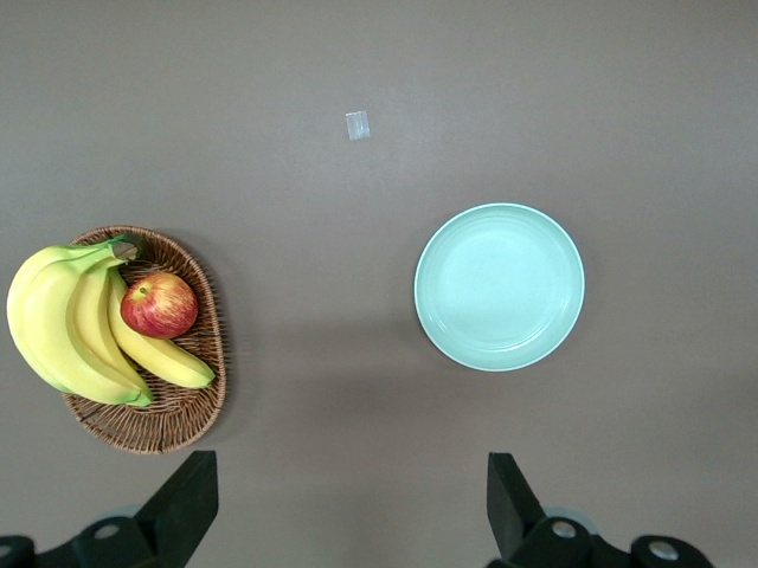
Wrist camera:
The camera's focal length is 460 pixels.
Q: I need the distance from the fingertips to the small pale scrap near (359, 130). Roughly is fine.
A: 44cm.
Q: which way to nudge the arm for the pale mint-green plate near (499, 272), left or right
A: Right.
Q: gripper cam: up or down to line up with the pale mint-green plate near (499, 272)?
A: Up.
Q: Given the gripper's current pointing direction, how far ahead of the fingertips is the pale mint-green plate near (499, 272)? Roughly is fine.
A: 39cm.
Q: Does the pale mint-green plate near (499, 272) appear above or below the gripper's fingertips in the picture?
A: Above.
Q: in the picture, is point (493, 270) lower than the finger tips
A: No.
